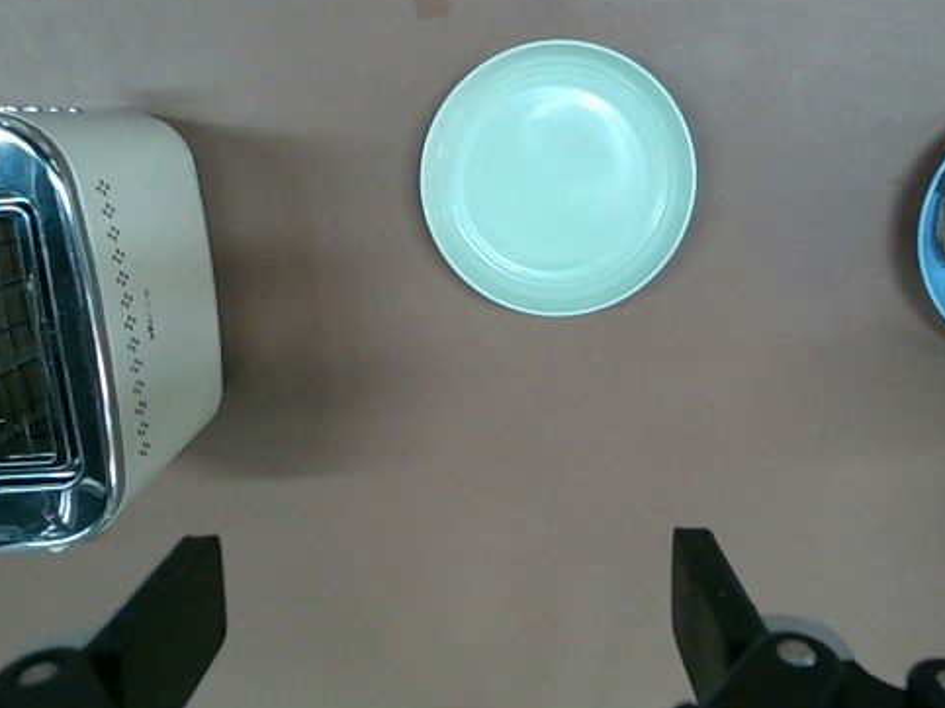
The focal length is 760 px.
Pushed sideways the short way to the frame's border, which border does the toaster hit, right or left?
left

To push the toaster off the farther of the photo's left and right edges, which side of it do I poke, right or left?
left

